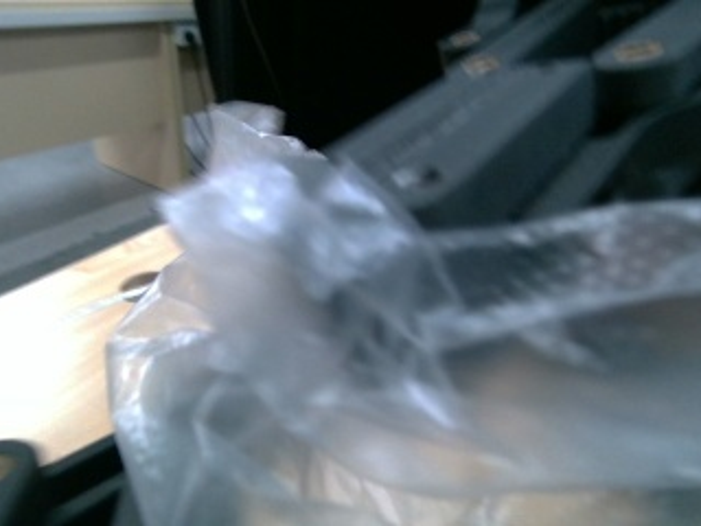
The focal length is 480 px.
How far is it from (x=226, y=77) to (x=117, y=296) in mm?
1168

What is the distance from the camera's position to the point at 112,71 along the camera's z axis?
5.274 feet

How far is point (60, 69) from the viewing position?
147.4 cm

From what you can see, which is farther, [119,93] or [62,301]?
[119,93]

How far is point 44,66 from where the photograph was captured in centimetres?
143.9

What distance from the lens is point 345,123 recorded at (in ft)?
4.51

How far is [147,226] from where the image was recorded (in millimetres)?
1809

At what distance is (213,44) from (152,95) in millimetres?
463

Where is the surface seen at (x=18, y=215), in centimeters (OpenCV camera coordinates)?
(-121.3, -17.3, 179.8)

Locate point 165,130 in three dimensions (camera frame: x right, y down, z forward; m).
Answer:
(-0.717, -0.516, 1.885)

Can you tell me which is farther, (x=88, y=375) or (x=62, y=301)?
(x=62, y=301)

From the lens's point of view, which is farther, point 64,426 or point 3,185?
point 3,185

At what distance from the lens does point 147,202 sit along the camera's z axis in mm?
1970

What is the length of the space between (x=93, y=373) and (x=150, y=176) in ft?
6.19

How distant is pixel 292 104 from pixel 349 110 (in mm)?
205

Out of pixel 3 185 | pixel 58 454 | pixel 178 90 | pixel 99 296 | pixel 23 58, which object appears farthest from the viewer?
pixel 3 185

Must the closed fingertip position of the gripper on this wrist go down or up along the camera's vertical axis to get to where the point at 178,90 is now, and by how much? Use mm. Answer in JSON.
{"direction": "up", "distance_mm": 652}

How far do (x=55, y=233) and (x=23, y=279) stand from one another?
0.919 ft

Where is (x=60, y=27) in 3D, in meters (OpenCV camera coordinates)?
(-0.850, -0.692, 1.434)

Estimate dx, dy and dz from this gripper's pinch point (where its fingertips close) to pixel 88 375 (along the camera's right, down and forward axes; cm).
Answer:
(-20.9, 7.6, 24.9)

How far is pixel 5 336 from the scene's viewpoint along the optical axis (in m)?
0.39

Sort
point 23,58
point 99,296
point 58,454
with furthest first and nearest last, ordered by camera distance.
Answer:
point 23,58, point 99,296, point 58,454

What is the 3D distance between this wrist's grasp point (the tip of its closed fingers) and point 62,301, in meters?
0.42

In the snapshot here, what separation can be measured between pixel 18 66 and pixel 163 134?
22.02 inches

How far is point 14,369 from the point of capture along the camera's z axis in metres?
0.36

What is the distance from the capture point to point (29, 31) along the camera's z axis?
1.37 meters
